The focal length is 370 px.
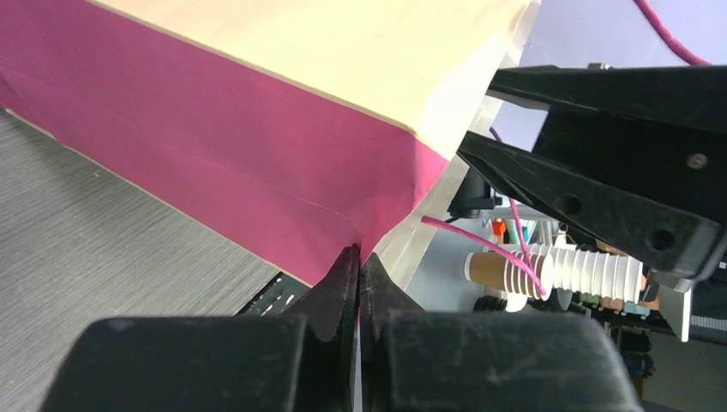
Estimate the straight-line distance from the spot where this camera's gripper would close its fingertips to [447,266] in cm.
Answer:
62.9

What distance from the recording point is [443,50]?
10.7 cm

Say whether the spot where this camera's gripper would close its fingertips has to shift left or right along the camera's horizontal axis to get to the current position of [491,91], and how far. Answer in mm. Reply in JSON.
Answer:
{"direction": "right", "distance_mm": 61}

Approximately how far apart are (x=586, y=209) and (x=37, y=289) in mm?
329

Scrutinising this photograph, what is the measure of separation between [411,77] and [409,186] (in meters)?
0.030

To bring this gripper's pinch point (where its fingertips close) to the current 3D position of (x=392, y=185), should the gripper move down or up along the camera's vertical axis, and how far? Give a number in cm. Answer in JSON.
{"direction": "up", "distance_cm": 2.4}

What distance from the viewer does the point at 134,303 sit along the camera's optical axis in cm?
29.4

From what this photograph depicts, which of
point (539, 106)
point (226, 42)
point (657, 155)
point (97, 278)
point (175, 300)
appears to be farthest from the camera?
point (175, 300)

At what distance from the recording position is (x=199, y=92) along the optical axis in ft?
0.406

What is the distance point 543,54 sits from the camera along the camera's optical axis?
26.39 inches

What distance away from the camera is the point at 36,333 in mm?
248

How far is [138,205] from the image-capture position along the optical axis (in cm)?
29.4

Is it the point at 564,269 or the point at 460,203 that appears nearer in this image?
the point at 460,203

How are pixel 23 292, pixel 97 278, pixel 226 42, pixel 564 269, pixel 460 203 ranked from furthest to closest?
1. pixel 564 269
2. pixel 460 203
3. pixel 97 278
4. pixel 23 292
5. pixel 226 42

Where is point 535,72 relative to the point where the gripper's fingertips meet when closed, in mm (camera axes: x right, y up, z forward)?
(75, 75, 5)

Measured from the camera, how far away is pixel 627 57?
1.991ft

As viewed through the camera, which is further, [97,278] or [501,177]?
[97,278]

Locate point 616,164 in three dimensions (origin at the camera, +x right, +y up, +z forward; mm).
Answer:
(109, 19, 157)

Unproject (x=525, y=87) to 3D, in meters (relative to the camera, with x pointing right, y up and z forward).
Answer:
(0.069, 0.051, 0.156)

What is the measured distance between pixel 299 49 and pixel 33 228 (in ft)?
0.826

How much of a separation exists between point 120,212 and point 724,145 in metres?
0.353

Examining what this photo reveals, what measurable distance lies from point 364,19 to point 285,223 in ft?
0.267

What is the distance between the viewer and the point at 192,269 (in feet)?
1.088

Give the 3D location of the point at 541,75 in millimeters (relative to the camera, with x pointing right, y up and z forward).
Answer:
(74, 56, 154)

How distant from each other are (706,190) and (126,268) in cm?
35.2

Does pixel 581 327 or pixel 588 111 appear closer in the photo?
pixel 581 327

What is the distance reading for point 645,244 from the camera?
135 mm
